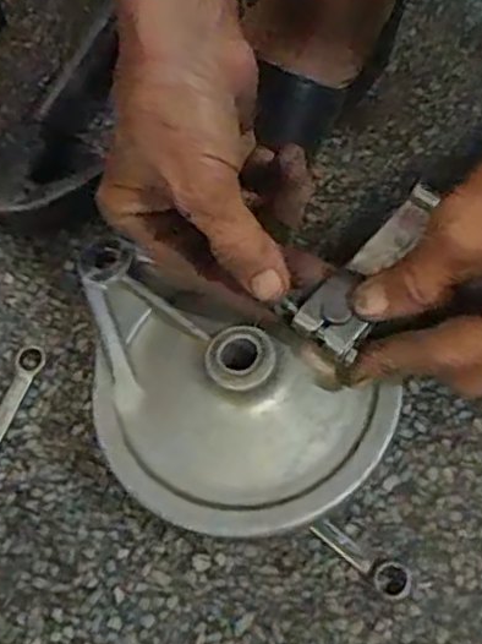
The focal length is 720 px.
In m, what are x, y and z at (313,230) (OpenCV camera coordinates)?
(0.040, -0.051, 0.398)

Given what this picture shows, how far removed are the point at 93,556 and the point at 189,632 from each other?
0.176ft

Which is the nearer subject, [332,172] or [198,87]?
[198,87]

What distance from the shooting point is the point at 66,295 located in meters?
0.39

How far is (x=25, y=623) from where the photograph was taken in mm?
323

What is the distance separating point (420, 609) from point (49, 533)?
0.542ft

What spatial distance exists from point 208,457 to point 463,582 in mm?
121

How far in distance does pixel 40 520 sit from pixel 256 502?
0.362 ft

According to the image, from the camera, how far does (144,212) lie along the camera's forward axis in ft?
0.96

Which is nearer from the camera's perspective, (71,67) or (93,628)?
(93,628)

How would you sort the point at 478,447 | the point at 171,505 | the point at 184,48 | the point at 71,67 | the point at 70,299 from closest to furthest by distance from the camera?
the point at 184,48 < the point at 171,505 < the point at 478,447 < the point at 70,299 < the point at 71,67

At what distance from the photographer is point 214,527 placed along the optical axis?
29.2cm

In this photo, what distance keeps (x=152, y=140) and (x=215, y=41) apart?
1.80 inches

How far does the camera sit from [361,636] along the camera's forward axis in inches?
12.15

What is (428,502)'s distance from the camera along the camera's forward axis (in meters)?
0.33

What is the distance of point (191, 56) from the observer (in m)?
0.26

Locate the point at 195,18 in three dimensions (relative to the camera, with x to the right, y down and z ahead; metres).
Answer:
(-0.017, -0.113, 0.263)

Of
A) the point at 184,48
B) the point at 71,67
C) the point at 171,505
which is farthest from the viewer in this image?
the point at 71,67

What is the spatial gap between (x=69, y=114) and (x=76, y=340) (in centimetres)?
14.4

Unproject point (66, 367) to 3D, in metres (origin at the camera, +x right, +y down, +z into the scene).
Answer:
(-0.088, 0.022, 0.372)

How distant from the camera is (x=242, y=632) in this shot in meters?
0.31

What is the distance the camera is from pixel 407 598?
0.31m

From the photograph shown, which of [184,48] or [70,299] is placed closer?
[184,48]
